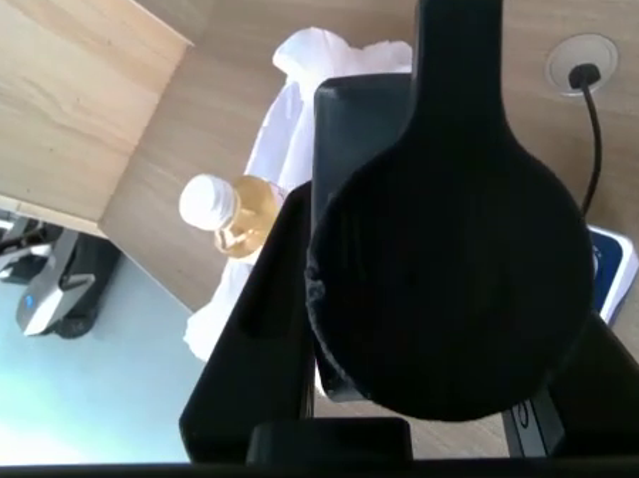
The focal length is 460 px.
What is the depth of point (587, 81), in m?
0.382
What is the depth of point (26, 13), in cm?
56.5
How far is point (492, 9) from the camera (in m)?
0.069
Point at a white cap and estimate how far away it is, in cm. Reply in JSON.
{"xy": [206, 196], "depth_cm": 33.9}
